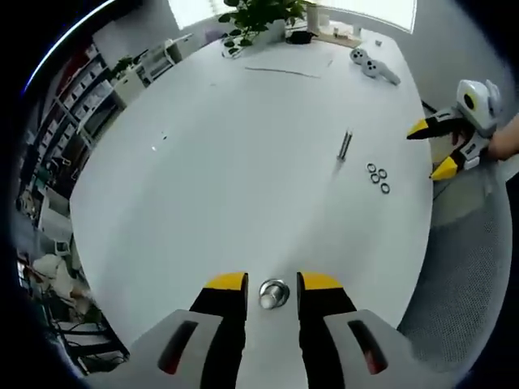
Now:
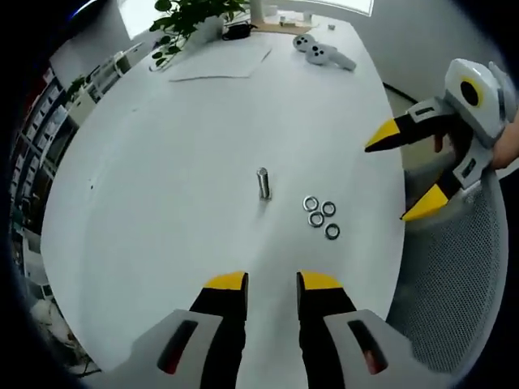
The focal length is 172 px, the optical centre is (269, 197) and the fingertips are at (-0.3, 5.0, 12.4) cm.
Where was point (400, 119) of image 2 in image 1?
[428, 119]
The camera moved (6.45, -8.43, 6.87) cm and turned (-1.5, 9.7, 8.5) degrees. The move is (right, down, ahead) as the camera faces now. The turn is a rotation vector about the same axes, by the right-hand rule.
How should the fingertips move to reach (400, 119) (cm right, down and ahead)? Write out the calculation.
Match in image 1: (428, 119)
Lens distortion: too large to triangulate
Estimated depth: about 13.1 cm
Right of the camera: about 14.1 cm
Down from the camera: about -8.5 cm
From the fingertips = (right, down, depth) - fingertips = (14.1, -8.5, 13.1) - (-0.3, 5.0, 12.4) = (14.4, -13.5, 0.7) cm
If I closed now, would that point be between the fingertips? no
